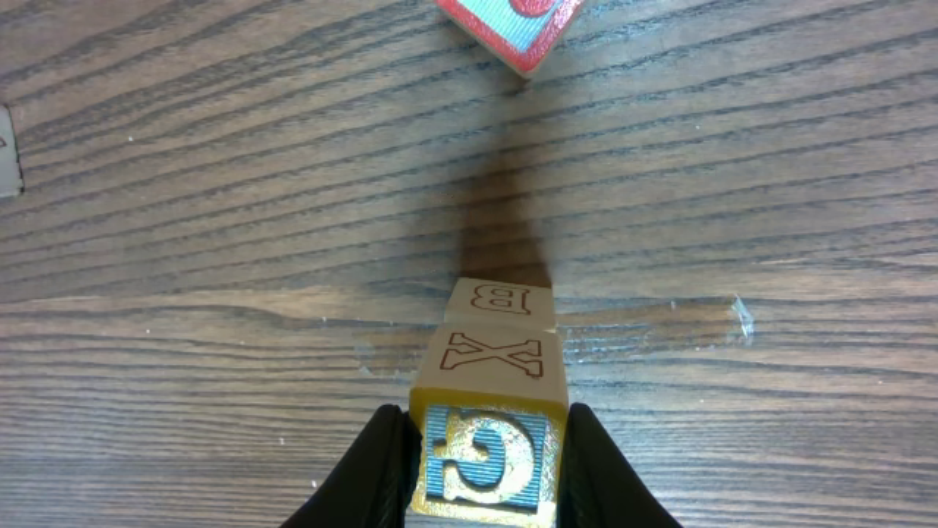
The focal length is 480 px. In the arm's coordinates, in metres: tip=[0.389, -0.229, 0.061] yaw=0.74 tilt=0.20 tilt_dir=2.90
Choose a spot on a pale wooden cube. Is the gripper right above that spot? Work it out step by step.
Pale wooden cube: at (487, 301)
Going straight down, the gripper lands at: (465, 433)
Error right in the image ≈ 0.000 m
Error up in the image ≈ 0.011 m
Image right, in the arm's axes = (cos(yaw), sin(yaw)) = (cos(0.74), sin(0.74)) = (0.738, 0.674)
Image up, in the arm's axes = (-sin(yaw), cos(yaw)) = (-0.674, 0.738)
Move = error right · image right + error up · image up = 0.000 · (0.738, 0.674) + 0.011 · (-0.674, 0.738) = (-0.007, 0.008) m
Target = tip + move = (0.389, -0.229) + (-0.007, 0.008) = (0.382, -0.221) m
Length of the move = √((-0.007)² + 0.008²) = 0.011 m
Lined up (within 0.02 m)? 0.011 < 0.02, so yes
